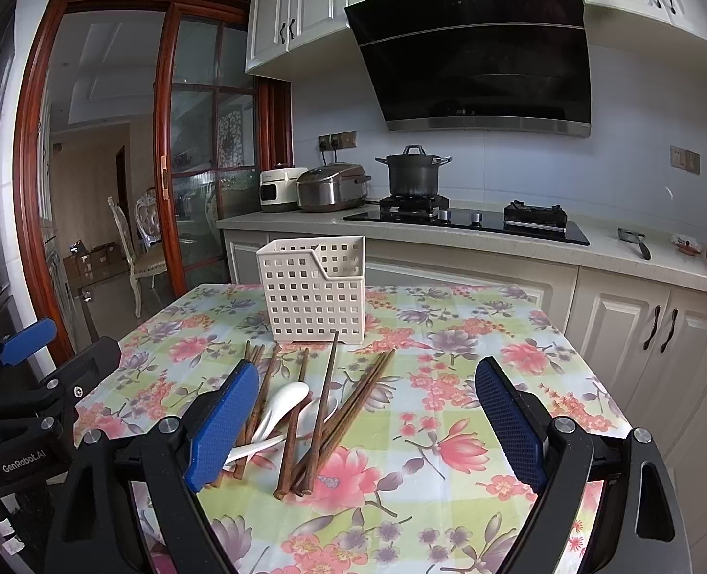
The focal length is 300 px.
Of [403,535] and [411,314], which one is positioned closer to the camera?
[403,535]

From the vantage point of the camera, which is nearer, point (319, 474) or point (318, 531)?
point (318, 531)

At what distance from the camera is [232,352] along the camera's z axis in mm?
437

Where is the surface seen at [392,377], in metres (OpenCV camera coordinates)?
(0.048, 0.115, 0.370)

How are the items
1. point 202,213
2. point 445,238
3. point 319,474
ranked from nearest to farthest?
1. point 319,474
2. point 445,238
3. point 202,213

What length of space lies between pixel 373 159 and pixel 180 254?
3.662 ft

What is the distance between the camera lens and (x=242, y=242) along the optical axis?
1.354 metres

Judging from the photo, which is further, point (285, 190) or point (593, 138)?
point (285, 190)

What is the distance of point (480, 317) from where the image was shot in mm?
507

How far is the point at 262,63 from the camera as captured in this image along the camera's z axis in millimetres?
1222

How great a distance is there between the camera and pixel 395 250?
35.54 inches

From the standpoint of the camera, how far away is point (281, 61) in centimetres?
122.6

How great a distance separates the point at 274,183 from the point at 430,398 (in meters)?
1.348

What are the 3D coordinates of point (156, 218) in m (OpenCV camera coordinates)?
(-2.350, -0.802, 2.965)

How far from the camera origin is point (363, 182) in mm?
1362

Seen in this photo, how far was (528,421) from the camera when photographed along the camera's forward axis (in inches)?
2.80

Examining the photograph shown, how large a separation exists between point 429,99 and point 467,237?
0.718 m

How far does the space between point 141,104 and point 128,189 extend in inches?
56.86

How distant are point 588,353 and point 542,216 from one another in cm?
44.8

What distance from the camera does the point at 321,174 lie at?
1.250m

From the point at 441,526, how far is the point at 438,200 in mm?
1036

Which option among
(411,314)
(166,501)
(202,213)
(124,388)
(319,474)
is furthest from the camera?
(202,213)

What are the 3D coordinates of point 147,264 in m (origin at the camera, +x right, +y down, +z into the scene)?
(-1.833, -0.190, 2.217)
